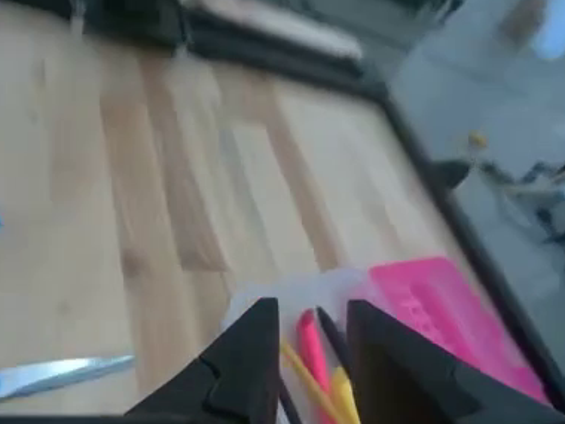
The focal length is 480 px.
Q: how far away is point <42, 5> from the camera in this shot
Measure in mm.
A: 458 millimetres from the camera.
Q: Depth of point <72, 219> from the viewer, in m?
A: It's 0.332 metres away.
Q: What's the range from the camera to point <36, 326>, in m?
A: About 0.274 metres.
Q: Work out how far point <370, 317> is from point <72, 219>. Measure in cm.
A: Somewhere around 29.1 centimetres.
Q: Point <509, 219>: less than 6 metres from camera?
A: yes
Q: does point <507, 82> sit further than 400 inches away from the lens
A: no
